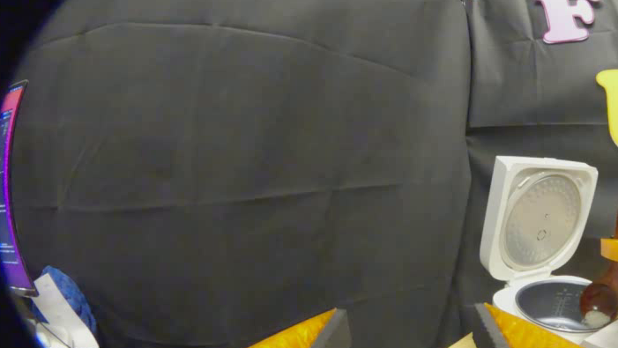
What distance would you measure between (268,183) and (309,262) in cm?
23.9

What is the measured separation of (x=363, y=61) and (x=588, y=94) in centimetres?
73.8

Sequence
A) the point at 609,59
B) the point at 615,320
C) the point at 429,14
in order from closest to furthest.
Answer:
the point at 615,320 < the point at 609,59 < the point at 429,14

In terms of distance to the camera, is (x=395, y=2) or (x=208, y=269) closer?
(x=208, y=269)

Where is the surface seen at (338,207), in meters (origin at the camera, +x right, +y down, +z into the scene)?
(0.075, 0.097, 0.715)

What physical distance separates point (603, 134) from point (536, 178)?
52.3 centimetres

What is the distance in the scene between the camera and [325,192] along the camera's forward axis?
0.698 metres

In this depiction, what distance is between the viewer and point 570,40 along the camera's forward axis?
565mm

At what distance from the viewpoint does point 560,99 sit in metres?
0.623

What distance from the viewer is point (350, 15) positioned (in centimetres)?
71.0

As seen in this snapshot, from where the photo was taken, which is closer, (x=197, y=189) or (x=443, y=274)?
(x=197, y=189)

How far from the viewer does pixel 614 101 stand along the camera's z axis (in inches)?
16.99

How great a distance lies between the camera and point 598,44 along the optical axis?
46.3 centimetres

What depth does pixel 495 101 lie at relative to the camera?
2.869ft

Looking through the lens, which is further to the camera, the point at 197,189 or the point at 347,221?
the point at 347,221

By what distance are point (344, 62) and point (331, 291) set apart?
0.696 m

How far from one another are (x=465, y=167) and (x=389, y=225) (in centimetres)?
44.3

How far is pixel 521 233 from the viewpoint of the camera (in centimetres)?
38.2

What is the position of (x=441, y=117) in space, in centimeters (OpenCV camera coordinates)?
(45.2, -23.5, 89.3)

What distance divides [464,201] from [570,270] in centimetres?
50.8

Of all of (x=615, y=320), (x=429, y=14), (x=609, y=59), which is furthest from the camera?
(x=429, y=14)

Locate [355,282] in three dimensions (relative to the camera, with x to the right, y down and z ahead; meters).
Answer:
(0.114, 0.344, 0.731)

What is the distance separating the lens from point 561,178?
13.45 inches
